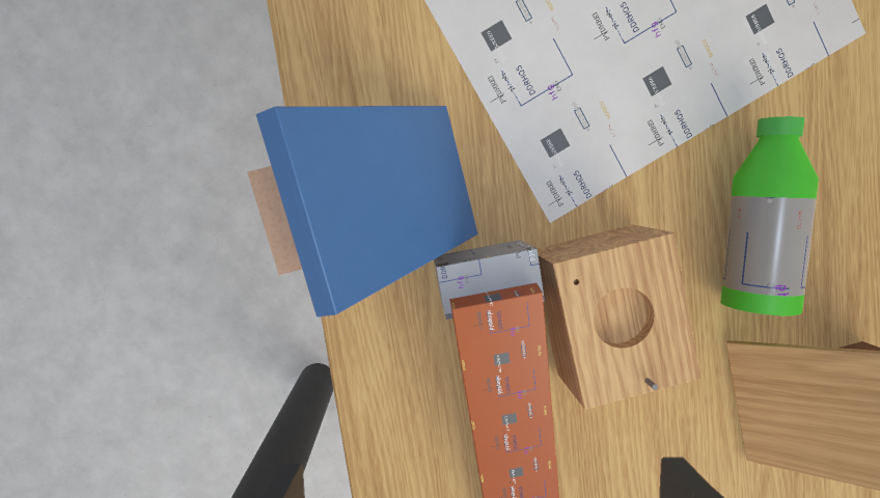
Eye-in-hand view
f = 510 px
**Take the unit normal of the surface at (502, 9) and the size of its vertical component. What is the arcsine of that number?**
90 deg

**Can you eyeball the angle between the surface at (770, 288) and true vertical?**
65 deg

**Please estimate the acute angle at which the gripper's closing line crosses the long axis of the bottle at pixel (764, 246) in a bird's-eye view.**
87 deg

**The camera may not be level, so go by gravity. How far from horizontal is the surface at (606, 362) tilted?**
0 deg

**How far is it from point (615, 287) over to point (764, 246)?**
123 millimetres

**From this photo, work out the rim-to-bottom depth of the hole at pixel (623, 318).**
11 millimetres

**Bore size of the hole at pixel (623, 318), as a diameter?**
44 millimetres

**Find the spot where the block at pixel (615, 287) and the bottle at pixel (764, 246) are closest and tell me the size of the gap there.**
50 millimetres

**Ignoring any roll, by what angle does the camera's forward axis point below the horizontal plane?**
82 deg

